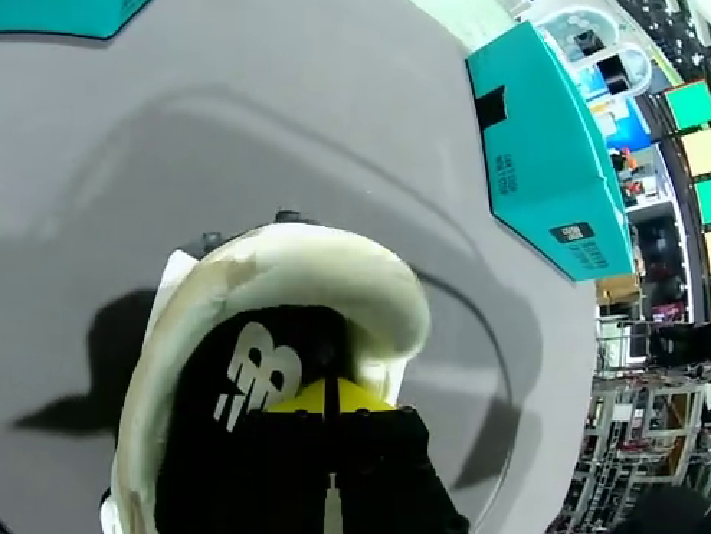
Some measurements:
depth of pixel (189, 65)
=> 15.4 cm from the camera.
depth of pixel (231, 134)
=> 16.8 cm from the camera.
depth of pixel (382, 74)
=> 26.1 cm from the camera.
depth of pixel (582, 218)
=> 28.2 cm from the camera.
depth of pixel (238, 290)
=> 6.9 cm from the camera.
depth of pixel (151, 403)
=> 5.9 cm from the camera.
